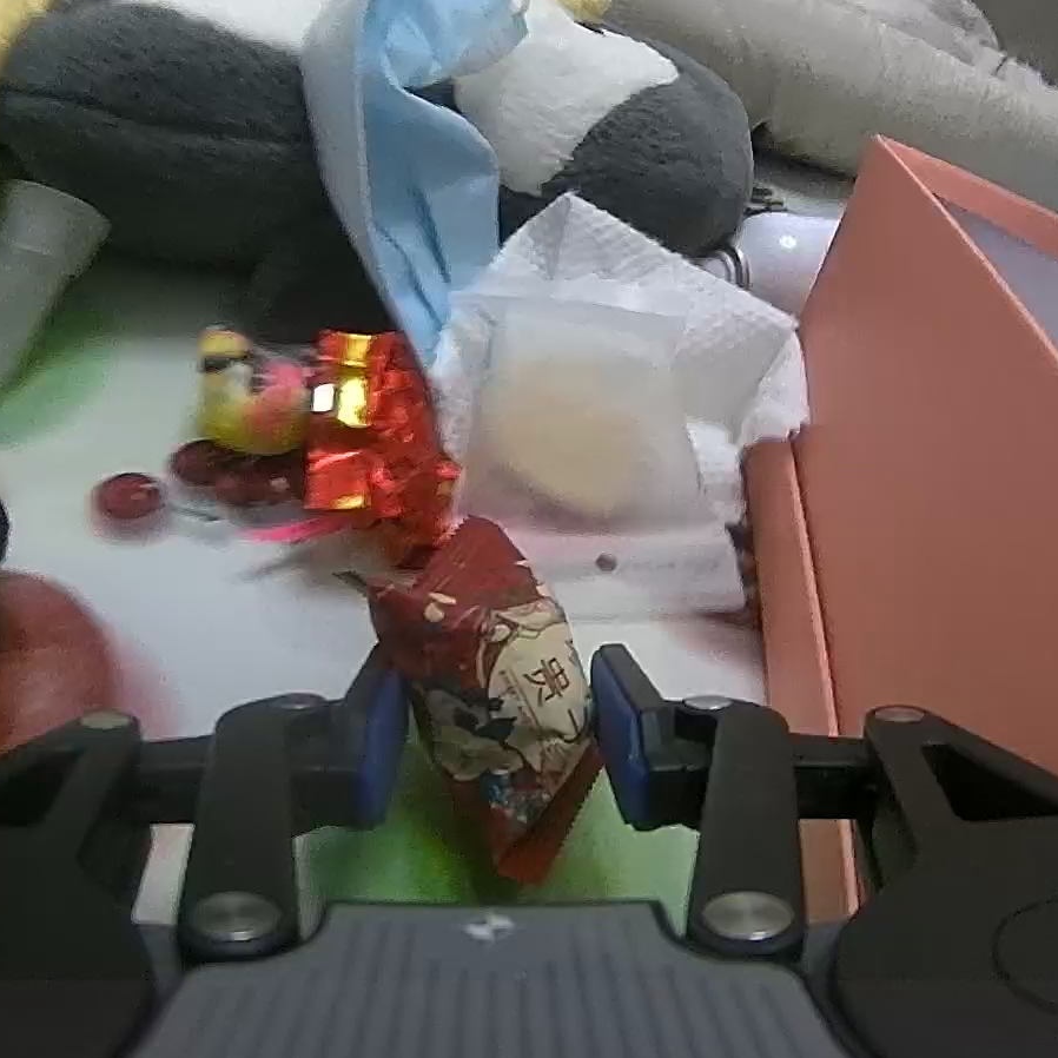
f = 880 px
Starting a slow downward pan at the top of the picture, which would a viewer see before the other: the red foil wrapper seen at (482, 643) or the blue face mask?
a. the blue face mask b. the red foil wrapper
a
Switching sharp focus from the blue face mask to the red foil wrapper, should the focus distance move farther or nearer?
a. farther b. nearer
b
